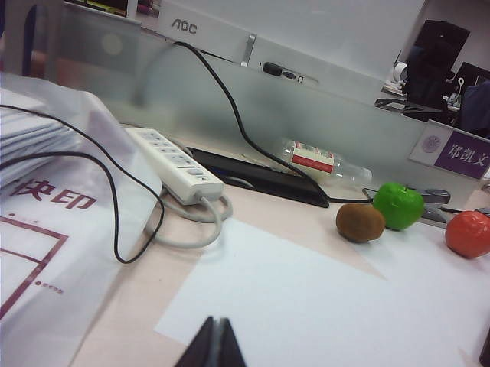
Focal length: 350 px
Who is nearer to the camera, the power strip @ column 189, row 183 or the white paper @ column 300, row 309?
the white paper
